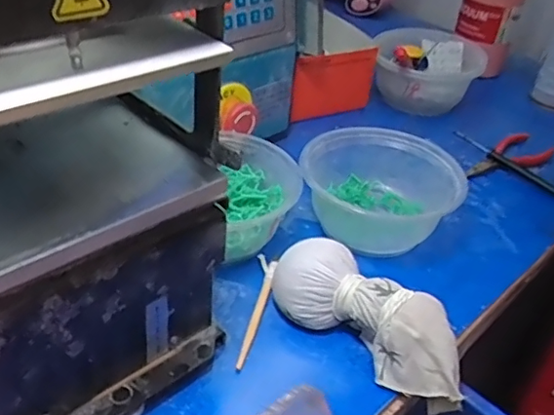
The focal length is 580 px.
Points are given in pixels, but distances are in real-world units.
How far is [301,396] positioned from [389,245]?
0.991 ft

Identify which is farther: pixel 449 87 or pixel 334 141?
pixel 449 87

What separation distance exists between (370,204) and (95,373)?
0.281m

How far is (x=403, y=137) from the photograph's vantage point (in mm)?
526

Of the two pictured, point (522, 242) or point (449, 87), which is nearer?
point (522, 242)

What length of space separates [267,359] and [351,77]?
0.361 m

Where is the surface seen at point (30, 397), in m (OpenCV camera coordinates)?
(-0.128, 0.099, 0.299)

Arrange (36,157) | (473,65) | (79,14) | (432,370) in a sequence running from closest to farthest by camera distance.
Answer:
1. (79,14)
2. (36,157)
3. (432,370)
4. (473,65)

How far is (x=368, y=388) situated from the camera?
37.6 cm

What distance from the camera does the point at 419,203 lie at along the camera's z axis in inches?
20.07

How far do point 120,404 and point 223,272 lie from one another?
14.1 cm

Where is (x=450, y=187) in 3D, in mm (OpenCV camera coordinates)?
(148, -17, 492)

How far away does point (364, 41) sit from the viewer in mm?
681

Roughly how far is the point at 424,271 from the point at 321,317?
4.58 inches

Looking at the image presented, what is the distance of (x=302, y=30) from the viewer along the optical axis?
58.9 centimetres

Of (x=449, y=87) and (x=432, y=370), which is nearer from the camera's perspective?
(x=432, y=370)

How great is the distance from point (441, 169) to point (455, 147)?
0.139m

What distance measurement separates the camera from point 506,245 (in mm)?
508

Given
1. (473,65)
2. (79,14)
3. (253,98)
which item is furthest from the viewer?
(473,65)

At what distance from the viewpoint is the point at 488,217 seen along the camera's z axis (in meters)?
0.535

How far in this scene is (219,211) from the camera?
33.2cm

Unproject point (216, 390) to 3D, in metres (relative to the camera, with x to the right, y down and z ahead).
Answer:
(-0.039, 0.116, 0.366)

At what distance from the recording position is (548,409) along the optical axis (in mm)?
594
